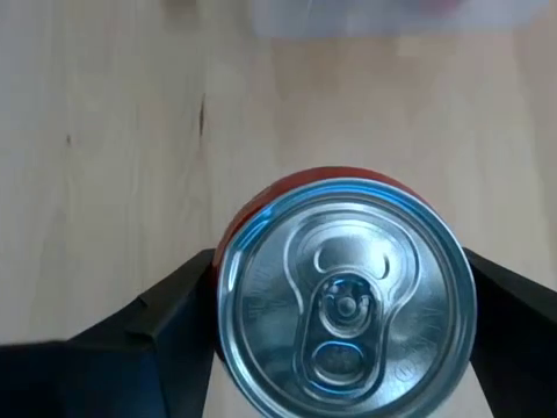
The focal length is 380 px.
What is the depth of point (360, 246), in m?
0.089
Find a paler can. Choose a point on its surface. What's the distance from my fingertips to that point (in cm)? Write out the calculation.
Where the fingertips would meet: at (343, 273), depth ≈ 10.9 cm
Paler can: at (347, 312), depth ≈ 8.7 cm
Forward = object depth - fingertip depth = 8.7 - 10.9 = -2.2 cm
Right of the fingertips ≈ -0.1 cm
Down from the fingertips ≈ 0.5 cm
Distance = √(forward² + right² + down²) = √((-2.2)² + (-0.1)² + 0.5²) = 2.3 cm
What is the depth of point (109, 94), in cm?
25.6
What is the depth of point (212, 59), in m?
0.265
